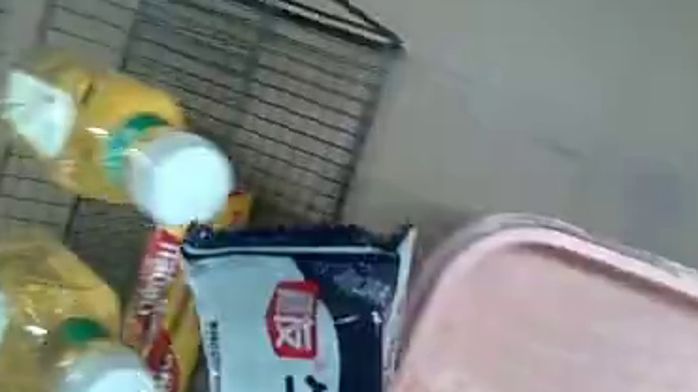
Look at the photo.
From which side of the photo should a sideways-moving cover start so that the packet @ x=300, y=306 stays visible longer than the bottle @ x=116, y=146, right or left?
left
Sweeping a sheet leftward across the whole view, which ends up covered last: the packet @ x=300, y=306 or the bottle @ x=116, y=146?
the bottle
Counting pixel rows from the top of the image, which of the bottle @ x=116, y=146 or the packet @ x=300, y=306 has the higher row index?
the packet
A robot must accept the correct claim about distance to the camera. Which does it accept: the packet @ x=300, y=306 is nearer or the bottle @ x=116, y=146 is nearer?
the packet is nearer
